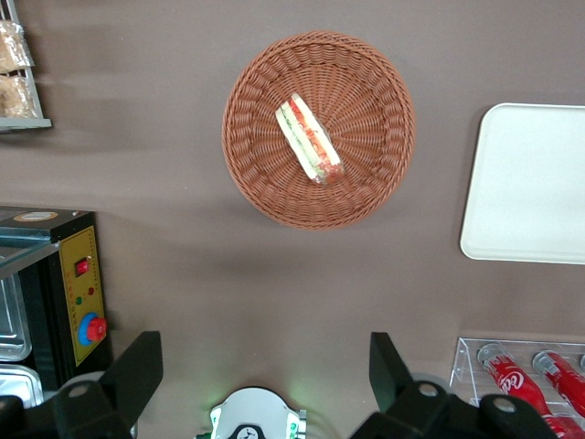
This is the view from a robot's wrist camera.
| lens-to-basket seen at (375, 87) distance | 21.5 in |
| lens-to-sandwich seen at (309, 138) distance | 19.6 in |
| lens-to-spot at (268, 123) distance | 22.7 in |
